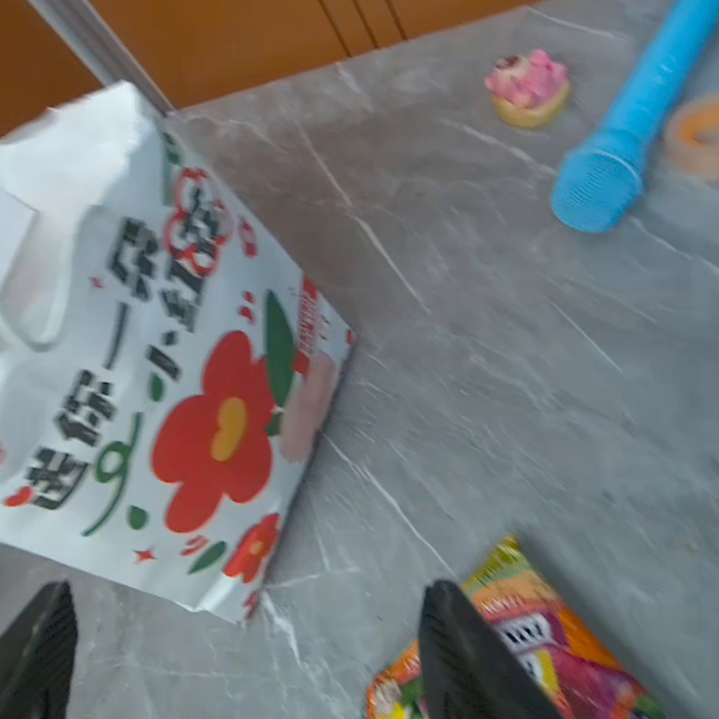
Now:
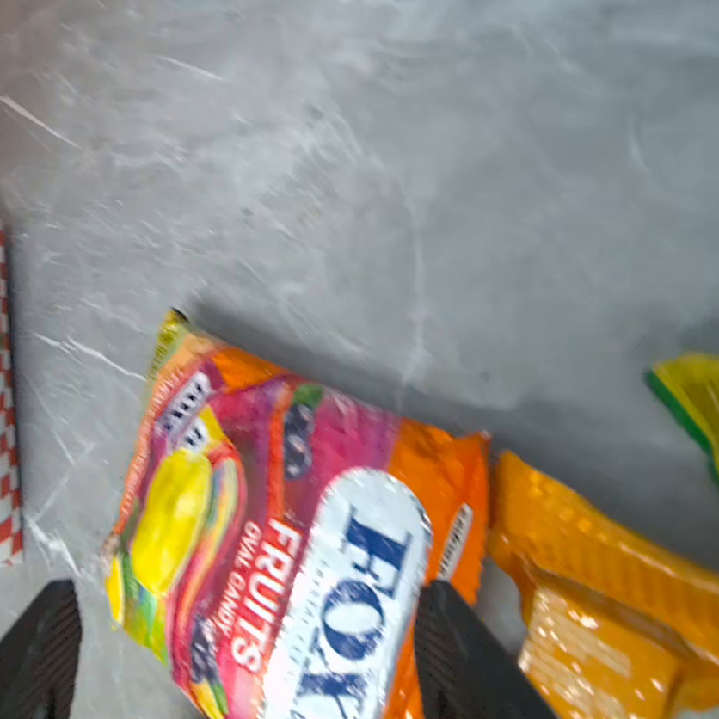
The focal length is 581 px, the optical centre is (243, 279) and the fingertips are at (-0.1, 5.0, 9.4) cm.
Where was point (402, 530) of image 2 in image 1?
out of view
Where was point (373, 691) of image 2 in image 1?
out of view
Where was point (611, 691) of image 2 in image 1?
out of view
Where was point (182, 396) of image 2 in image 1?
[519, 625]
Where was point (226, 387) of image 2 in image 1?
[569, 648]
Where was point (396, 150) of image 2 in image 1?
out of view
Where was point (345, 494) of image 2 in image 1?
out of view
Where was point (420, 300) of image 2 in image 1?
out of view
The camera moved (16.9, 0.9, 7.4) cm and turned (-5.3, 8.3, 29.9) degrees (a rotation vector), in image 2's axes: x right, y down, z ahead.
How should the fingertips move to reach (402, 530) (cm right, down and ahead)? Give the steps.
Same point in image 1: out of view, so can't triangulate
Estimated depth: about 17.5 cm
Right of the camera: about 4.8 cm
Down from the camera: about 7.1 cm
Offset = (right, down, depth) - fingertips = (4.8, 7.1, 17.5) - (-0.1, 5.0, 9.4) = (4.9, 2.1, 8.1) cm
If I closed now, would that point be between the fingertips? no
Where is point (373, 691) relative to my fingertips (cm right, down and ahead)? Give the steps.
Same point in image 1: out of view, so can't triangulate
Estimated depth: about 17.1 cm
Right of the camera: about 3.8 cm
Down from the camera: about 11.4 cm
Offset = (right, down, depth) - fingertips = (3.8, 11.4, 17.1) - (-0.1, 5.0, 9.4) = (3.9, 6.4, 7.7) cm
If I closed now, would that point be between the fingertips? no
